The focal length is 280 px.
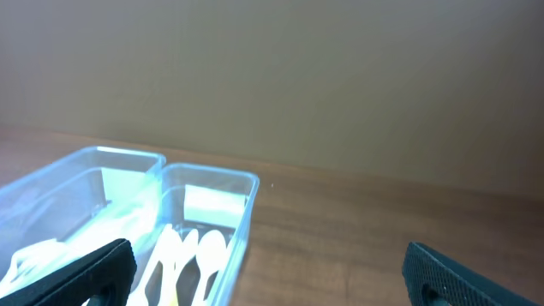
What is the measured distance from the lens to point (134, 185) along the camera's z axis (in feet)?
1.377

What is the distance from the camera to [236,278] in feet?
1.079

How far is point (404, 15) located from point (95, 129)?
2.420 ft

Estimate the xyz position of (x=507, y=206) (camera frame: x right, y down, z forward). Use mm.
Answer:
(470, 106, 555)

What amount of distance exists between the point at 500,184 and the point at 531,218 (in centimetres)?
8.5

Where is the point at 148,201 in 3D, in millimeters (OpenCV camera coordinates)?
(-162, 64, 362)

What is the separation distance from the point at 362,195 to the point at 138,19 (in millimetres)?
579

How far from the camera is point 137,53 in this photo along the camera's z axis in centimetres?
59.7

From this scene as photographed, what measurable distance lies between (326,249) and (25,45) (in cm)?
79.4

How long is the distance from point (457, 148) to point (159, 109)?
2.140 feet

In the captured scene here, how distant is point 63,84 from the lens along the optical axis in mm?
659

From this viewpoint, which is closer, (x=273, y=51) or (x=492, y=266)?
(x=492, y=266)

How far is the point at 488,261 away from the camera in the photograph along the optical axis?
0.401 m

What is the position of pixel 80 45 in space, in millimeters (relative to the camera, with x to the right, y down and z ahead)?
(-429, -241, 610)

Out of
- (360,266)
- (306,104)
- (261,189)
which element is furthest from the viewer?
(306,104)

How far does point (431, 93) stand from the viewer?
534 mm

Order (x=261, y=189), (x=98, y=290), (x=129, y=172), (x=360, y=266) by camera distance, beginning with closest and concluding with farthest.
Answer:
1. (x=98, y=290)
2. (x=360, y=266)
3. (x=129, y=172)
4. (x=261, y=189)

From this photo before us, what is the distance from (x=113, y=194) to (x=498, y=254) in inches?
23.42

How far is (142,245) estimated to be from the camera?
0.359 meters

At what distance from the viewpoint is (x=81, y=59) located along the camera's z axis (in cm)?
62.4

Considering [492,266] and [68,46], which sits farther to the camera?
[68,46]

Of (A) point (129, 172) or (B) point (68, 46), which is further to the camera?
(B) point (68, 46)

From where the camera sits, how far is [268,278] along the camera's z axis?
1.108 feet
